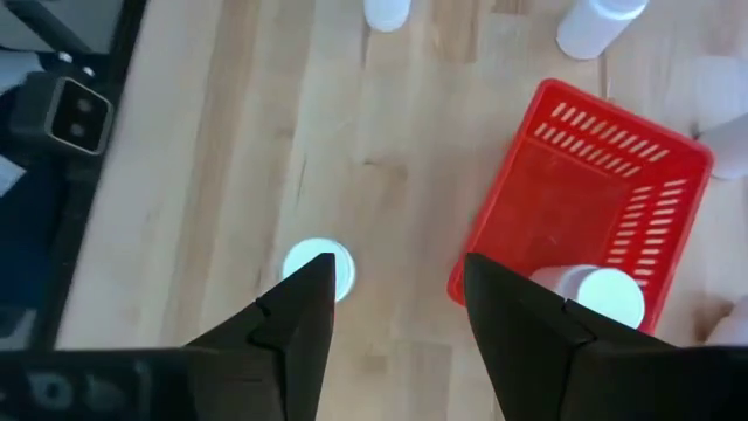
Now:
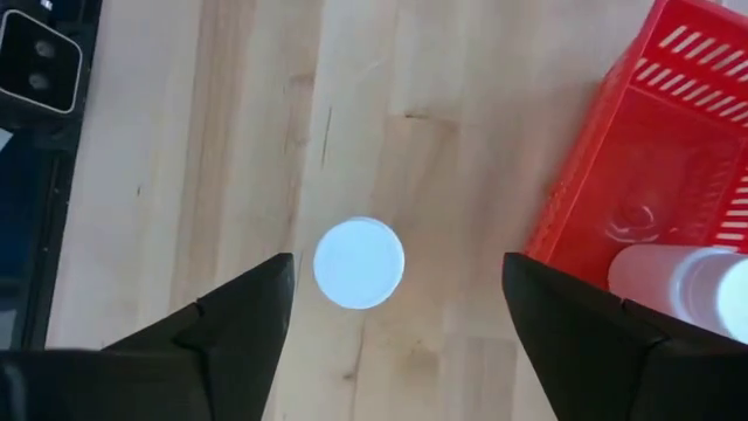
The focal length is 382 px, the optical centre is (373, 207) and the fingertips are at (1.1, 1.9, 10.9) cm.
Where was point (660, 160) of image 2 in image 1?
[559, 197]
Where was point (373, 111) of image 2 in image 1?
[340, 159]
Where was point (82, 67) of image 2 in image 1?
[109, 117]
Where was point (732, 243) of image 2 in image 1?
[617, 265]
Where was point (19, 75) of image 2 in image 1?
[64, 125]
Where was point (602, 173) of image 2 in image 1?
[510, 207]
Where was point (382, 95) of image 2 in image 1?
[348, 146]
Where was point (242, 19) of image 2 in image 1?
[239, 84]
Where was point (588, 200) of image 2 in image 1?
[497, 229]
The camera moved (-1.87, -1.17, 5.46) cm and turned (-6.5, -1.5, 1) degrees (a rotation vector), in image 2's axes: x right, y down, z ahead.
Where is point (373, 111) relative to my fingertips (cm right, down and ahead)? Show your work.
Match in image 1: (340, 159)
Lens distortion: small
With the camera's turn undone = (340, 159) rotated by (6.5, 1.5, -1) degrees = (348, 115)
Disparity in x = 348 − 373 = -25 px
Pixels from centre = 348 − 373 = -25 px
Depth = (focal length × move right − pixels from centre × move ahead) ÷ disparity = (382 × (-1.87) − (-25) × 5.46) ÷ (-25) = (-714.34 − (-136.5)) ÷ (-25) = -577.84 ÷ (-25) = 23.1 cm
Right of the camera = (x − centre x) × depth ÷ focal length = (373 − 373) × 23.1 ÷ 382 = 0.0 cm
Down from the camera = (y − centre y) × depth ÷ focal length = (111 − 207) × 23.1 ÷ 382 = -5.8 cm
From the fingertips = (right, down, depth) − fingertips = (0.0, -5.8, 23.1) − (1.1, 1.9, 10.9) = (-1.1, -7.7, 12.2) cm
Between the fingers? no
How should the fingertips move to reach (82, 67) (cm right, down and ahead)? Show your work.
Match in image 1: (109, 117)
Lens distortion: small
With the camera's turn undone = (109, 117) rotated by (6.5, 1.5, -1) degrees = (113, 77)
Disparity in x = 113 − 82 = 31 px
Pixels from centre = 113 − 373 = -260 px
Depth = (focal length × move right − pixels from centre × move ahead) ÷ disparity = (382 × (-1.87) − (-260) × 5.46) ÷ 31 = (-714.34 − (-1419.6)) ÷ 31 = 705.26 ÷ 31 = 22.8 cm
Right of the camera ≈ -17.7 cm
Down from the camera ≈ -8.5 cm
From the fingertips = (right, down, depth) − fingertips = (-17.7, -8.5, 22.8) − (1.1, 1.9, 10.9) = (-18.8, -10.4, 11.9) cm
Between the fingers? no
